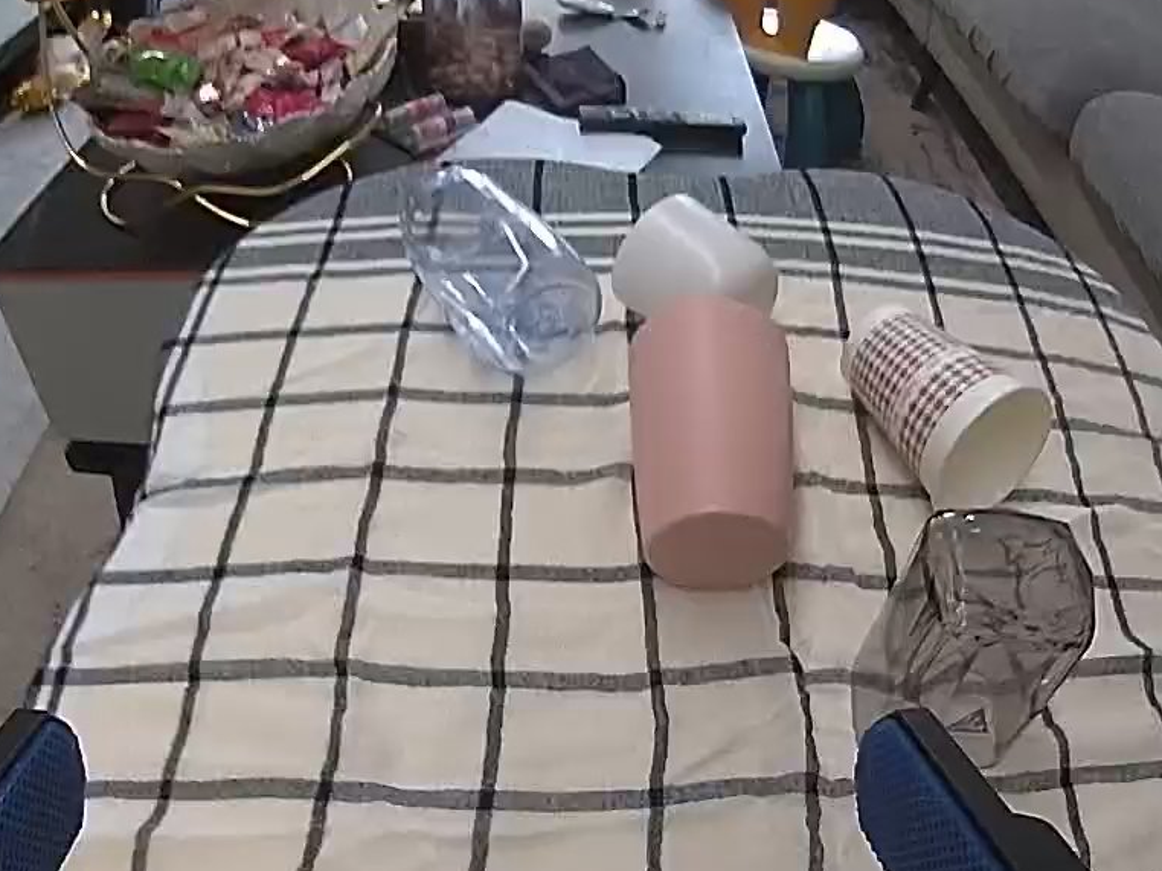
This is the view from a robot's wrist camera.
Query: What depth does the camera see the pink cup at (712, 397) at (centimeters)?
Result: about 36.6cm
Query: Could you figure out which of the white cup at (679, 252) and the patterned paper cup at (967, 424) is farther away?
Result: the white cup
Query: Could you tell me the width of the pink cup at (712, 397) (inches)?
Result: about 2.6in
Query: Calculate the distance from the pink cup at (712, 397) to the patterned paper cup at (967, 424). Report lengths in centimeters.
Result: about 11.1cm
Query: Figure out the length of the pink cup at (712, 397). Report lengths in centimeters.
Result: about 12.4cm
